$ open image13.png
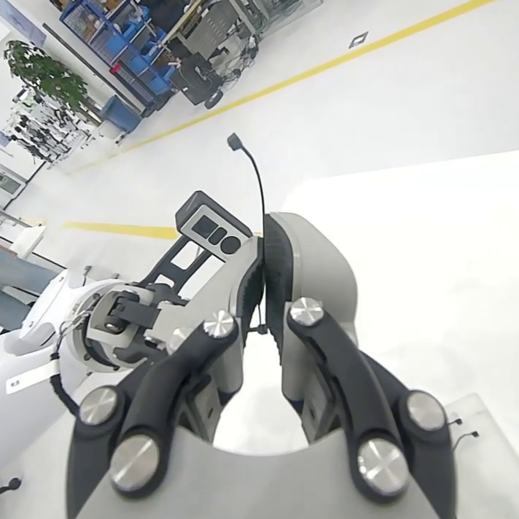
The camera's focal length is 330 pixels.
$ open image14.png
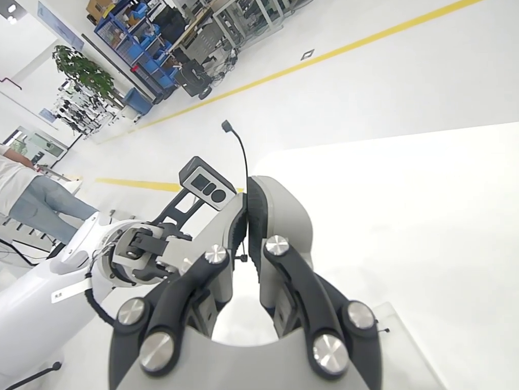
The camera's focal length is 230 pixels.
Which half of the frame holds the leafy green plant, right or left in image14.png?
left
